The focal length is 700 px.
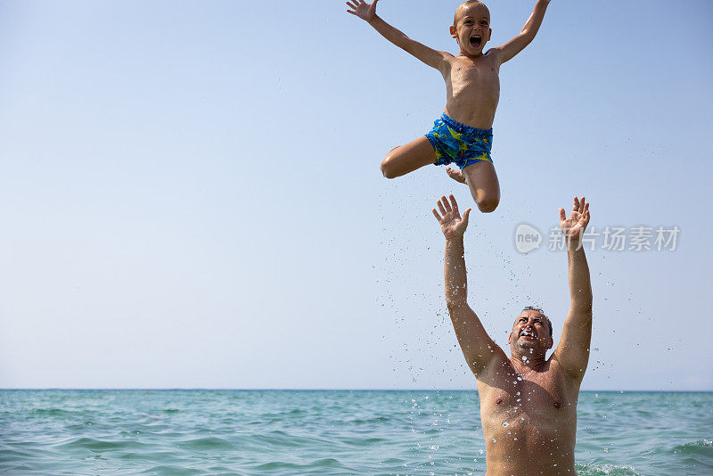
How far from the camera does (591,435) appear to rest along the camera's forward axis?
38.8ft

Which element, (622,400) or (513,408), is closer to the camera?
(513,408)

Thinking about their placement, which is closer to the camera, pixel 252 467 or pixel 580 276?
pixel 580 276

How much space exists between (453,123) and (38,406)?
2018 cm

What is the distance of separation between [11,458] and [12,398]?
26.2 m

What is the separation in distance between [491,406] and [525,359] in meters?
0.45

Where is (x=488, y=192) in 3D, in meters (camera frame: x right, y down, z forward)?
(0.95, -0.33, 5.04)

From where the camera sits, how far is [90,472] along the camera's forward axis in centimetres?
755

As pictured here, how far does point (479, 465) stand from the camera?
816 cm

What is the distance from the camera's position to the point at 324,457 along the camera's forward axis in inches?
351

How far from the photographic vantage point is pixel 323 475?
7668mm

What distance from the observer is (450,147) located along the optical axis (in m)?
5.24

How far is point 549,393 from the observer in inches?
197

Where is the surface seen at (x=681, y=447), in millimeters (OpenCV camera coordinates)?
(4731, 3044, 10219)

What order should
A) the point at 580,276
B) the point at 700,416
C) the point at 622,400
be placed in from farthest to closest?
the point at 622,400, the point at 700,416, the point at 580,276

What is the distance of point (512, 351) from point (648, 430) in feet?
29.3

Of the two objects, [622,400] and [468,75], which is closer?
[468,75]

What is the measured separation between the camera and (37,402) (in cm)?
2519

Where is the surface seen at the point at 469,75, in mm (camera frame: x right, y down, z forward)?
(855, -1233, 5320)

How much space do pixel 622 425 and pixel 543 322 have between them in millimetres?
9900

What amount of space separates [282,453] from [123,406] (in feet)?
50.7

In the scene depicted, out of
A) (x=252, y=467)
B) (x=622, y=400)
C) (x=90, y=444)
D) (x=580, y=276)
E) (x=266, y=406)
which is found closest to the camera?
(x=580, y=276)

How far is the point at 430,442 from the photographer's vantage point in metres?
10.6
